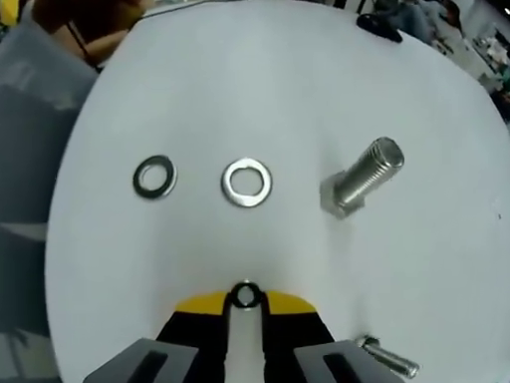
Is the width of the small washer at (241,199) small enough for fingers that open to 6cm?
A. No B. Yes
B.
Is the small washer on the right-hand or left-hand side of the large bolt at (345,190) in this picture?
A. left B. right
A.
